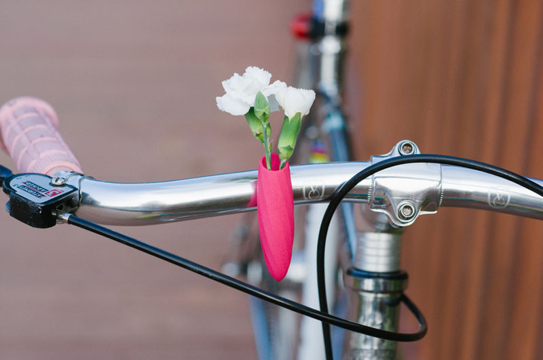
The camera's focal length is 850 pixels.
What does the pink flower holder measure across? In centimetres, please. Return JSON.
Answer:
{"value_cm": 2.0}
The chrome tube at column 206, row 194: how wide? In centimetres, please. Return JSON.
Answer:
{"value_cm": 2.4}
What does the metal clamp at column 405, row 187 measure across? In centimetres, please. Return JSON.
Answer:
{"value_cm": 4.4}
